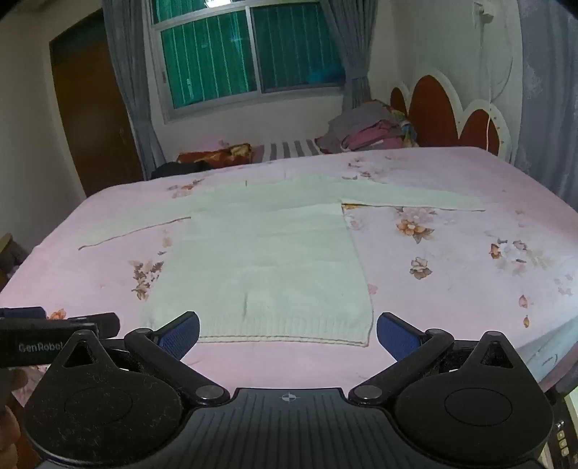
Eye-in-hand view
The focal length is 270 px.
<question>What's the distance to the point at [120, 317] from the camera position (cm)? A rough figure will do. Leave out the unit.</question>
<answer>39</answer>
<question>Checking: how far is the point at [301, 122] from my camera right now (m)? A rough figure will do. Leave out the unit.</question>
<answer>2.14</answer>
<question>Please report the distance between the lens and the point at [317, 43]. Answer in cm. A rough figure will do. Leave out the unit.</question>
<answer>179</answer>
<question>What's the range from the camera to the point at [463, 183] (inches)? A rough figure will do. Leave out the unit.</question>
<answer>26</answer>
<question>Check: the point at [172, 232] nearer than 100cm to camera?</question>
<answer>yes</answer>
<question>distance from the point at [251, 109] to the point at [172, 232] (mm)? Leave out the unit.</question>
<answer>1851</answer>
